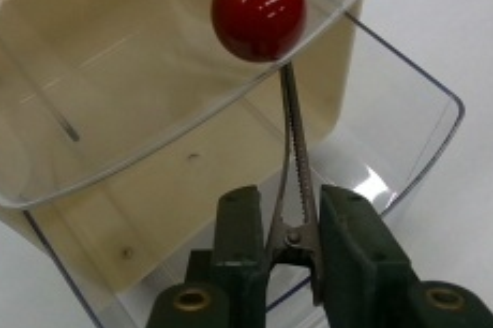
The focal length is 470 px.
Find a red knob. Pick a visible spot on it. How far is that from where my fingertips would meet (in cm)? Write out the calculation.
Where the fingertips would meet: pixel (290, 224), depth ≈ 11.4 cm
Red knob: pixel (258, 9), depth ≈ 8.1 cm
Forward = object depth - fingertip depth = 8.1 - 11.4 = -3.3 cm
Right of the fingertips ≈ -0.8 cm
Down from the fingertips ≈ -4.0 cm
Straight-line distance = sqrt(forward^2 + right^2 + down^2) = sqrt((-3.3)^2 + (-0.8)^2 + (-4.0)^2) = 5.2 cm
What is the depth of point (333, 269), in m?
0.090
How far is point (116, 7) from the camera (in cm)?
24.1
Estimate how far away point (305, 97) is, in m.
0.220
